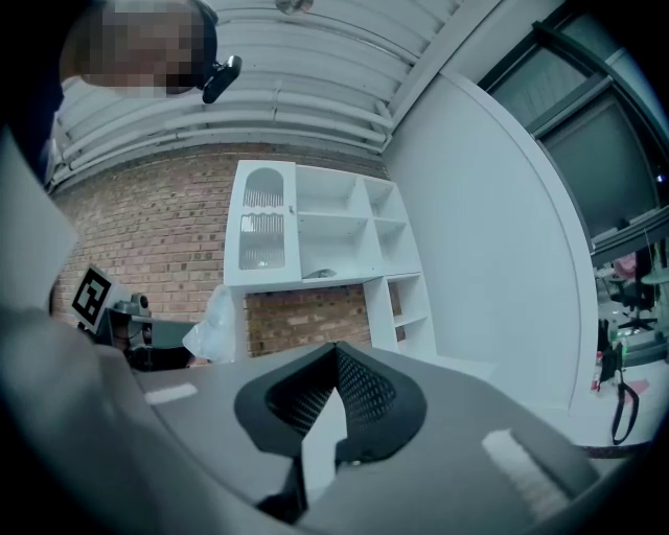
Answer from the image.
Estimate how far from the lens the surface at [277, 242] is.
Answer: approximately 62.7 cm
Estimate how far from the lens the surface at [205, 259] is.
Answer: approximately 76.4 cm
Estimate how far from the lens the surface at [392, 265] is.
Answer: approximately 102.4 cm
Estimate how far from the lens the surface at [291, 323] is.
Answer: approximately 84.4 cm
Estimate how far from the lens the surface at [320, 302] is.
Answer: approximately 93.2 cm
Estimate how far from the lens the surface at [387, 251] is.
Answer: approximately 106.4 cm
